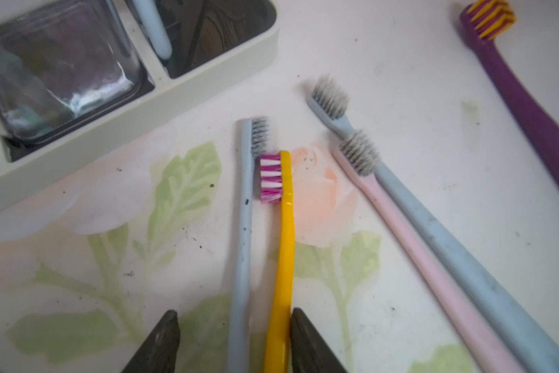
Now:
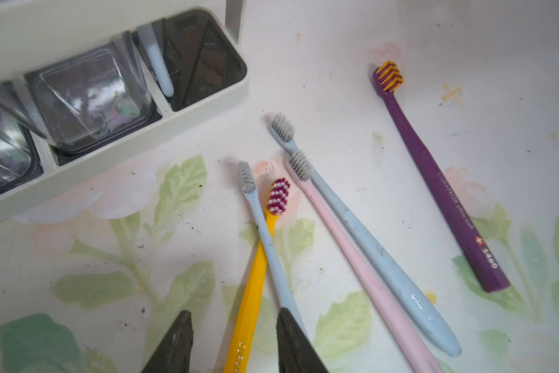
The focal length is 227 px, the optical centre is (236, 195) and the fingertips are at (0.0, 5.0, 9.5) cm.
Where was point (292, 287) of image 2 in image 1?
[350, 338]
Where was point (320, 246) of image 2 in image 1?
[390, 273]
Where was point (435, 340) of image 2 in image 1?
out of view
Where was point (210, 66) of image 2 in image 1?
[224, 13]
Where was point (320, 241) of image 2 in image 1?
[389, 266]
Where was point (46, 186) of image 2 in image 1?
out of view
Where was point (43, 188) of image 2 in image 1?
out of view
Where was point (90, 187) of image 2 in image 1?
[61, 190]
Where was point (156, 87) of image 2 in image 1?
[146, 46]
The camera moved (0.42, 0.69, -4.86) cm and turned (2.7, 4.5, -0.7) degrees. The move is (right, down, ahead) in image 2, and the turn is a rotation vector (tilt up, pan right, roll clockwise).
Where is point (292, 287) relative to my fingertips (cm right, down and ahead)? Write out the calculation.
In image 1: (350, 338)
Lens distortion: small
Without the rotation = (350, 338) rotated by (-2.7, -4.5, 0.7) degrees = (330, 349)
Parallax in y = 349 - 287 = 62 px
Pixels from centre = 349 - 195 = 154 px
Depth = (focal length * move down - pixels from centre * move ahead) / parallax = (227 * 0.69 - 154 * (-4.86)) / 62 = (156.63 - (-748.44)) / 62 = 905.07 / 62 = 14.6 cm
Right of the camera: about 3.6 cm
Down from the camera: about 5.6 cm
Offset = (right, down, depth) - fingertips = (3.6, 5.6, 14.6) - (0.0, 5.0, 9.5) = (3.6, 0.6, 5.1) cm
Is that point where the fingertips would close? no
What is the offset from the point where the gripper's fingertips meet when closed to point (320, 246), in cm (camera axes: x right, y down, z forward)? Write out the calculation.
In image 1: (390, 273)
Lens distortion: small
Without the rotation = (390, 273) rotated by (-2.7, -4.5, 0.7) degrees = (367, 283)
Parallax in x = 367 - 320 = 47 px
Pixels from centre = 367 - 236 = 131 px
Depth = (focal length * move right - pixels from centre * move ahead) / parallax = (227 * 0.42 - 131 * (-4.86)) / 47 = (95.34 - (-636.66)) / 47 = 732 / 47 = 15.6 cm
Right of the camera: about 5.8 cm
Down from the camera: about 3.3 cm
Offset = (right, down, depth) - fingertips = (5.8, 3.3, 15.6) - (0.0, 5.0, 9.5) = (5.8, -1.7, 6.1) cm
Is that point where the fingertips would close? no
